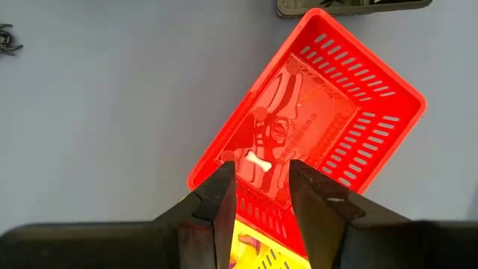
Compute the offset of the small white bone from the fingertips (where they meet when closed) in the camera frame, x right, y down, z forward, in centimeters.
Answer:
(0.7, 0.7, 11.3)
